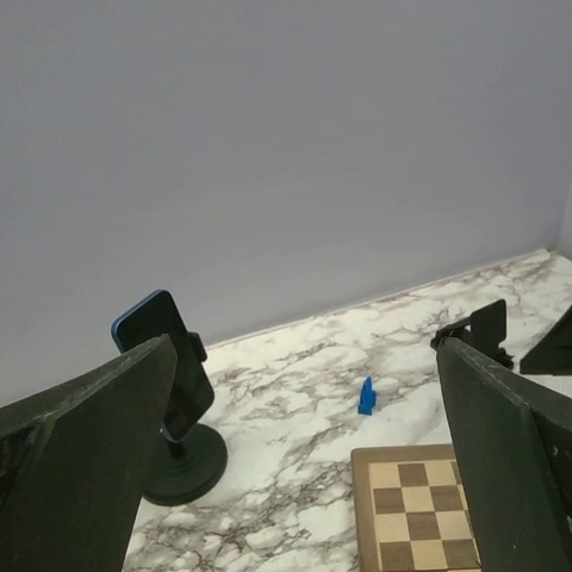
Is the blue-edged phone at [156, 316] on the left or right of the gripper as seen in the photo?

Left.

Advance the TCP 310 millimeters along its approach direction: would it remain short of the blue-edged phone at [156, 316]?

No.

